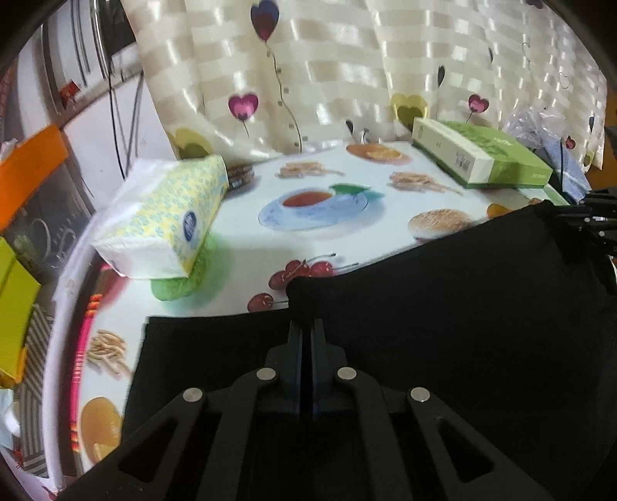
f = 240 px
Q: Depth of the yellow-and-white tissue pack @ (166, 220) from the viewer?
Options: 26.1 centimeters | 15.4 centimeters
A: 15.4 centimeters
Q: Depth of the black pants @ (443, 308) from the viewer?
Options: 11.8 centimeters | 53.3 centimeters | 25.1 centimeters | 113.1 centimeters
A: 11.8 centimeters
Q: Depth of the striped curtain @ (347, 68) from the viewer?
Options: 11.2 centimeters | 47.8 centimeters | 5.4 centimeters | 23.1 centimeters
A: 23.1 centimeters
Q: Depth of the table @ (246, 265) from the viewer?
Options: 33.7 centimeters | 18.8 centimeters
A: 18.8 centimeters
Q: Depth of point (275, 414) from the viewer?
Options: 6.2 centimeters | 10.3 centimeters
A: 6.2 centimeters
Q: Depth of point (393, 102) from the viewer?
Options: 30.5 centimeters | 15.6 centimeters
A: 30.5 centimeters
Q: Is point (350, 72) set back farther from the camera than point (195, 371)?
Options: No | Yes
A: Yes
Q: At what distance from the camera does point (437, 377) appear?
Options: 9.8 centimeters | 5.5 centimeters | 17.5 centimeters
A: 9.8 centimeters
